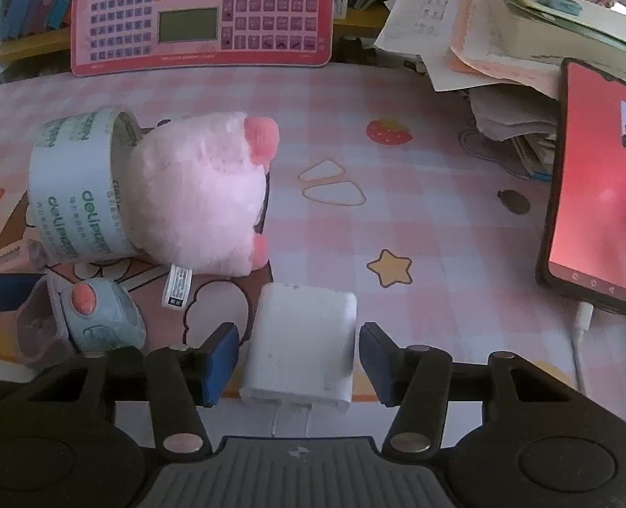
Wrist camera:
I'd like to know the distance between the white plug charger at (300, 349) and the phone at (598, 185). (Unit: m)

0.200 m

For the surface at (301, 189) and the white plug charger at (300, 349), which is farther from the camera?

the surface at (301, 189)

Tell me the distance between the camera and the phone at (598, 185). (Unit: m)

0.185 m

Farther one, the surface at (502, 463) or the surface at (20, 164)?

the surface at (20, 164)

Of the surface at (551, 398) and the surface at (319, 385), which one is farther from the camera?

the surface at (319, 385)

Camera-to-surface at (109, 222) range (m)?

0.157 m

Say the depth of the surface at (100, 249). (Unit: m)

0.167 m

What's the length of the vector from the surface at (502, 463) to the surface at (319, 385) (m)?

0.078 m

